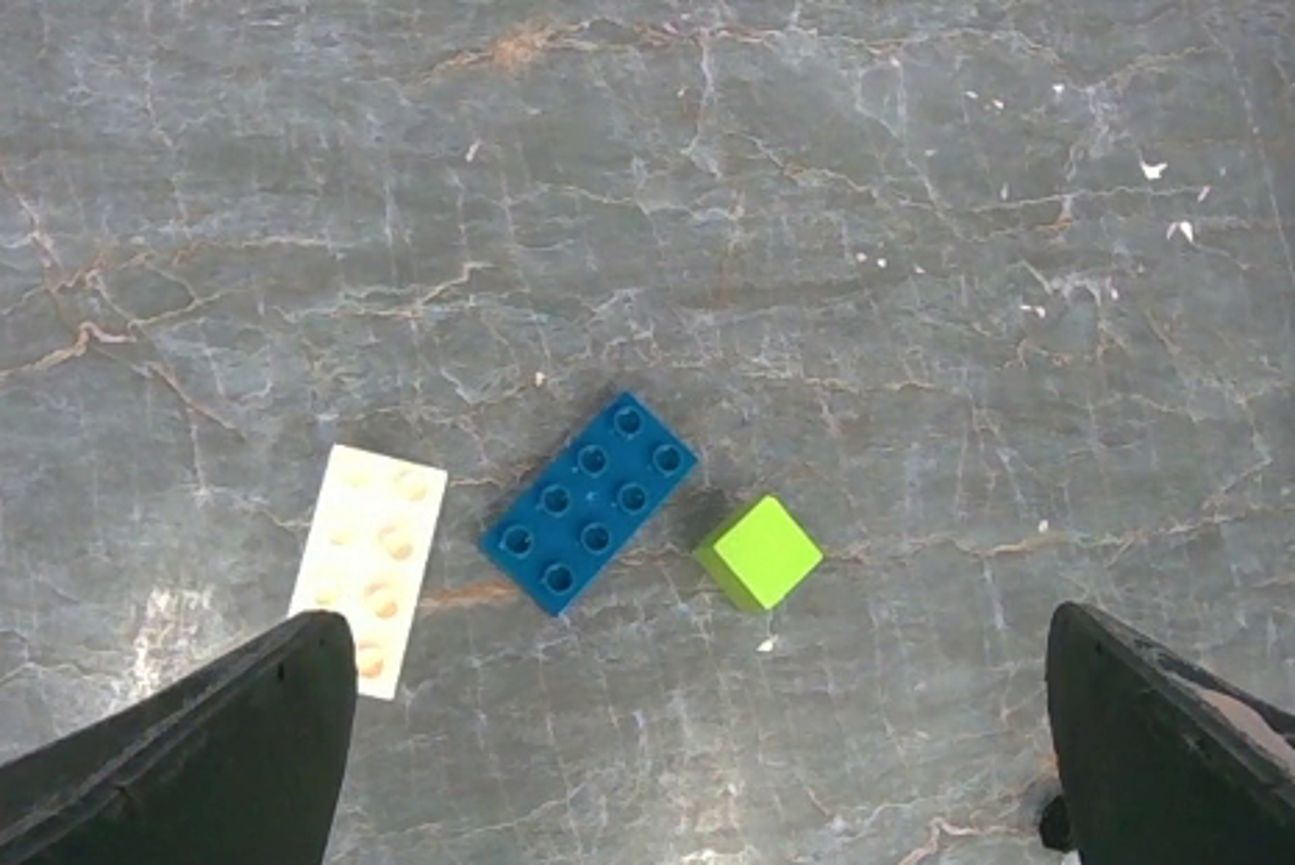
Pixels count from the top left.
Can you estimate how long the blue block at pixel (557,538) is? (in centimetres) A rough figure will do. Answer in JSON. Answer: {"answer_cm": 6}
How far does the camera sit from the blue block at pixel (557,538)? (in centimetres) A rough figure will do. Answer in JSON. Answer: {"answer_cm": 35}
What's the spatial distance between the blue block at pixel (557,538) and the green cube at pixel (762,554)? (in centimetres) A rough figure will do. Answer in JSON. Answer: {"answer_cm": 6}
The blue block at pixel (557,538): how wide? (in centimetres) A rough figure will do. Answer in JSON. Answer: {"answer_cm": 3}
